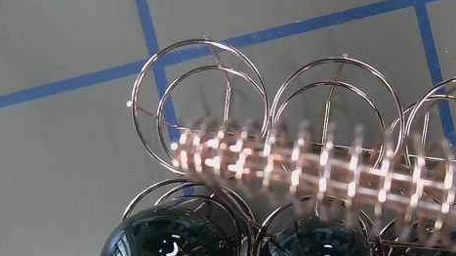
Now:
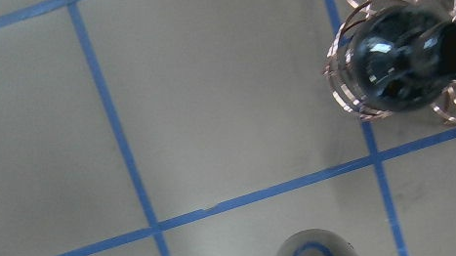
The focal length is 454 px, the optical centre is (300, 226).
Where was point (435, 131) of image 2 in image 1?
out of view
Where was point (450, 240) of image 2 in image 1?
out of view
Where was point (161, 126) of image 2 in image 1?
out of view
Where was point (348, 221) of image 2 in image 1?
out of view
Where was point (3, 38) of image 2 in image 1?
out of view
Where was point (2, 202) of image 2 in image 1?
out of view
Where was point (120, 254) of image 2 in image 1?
out of view
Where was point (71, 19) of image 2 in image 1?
out of view
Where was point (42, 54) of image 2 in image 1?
out of view
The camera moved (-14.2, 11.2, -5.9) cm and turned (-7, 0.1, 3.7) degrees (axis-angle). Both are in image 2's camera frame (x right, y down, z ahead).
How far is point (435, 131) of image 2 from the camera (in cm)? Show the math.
Same point in image 1: out of view, so can't triangulate
Depth by eye ≈ 46.7 cm
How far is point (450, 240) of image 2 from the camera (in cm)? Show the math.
Same point in image 1: out of view, so can't triangulate
Depth by eye ≈ 48.8 cm
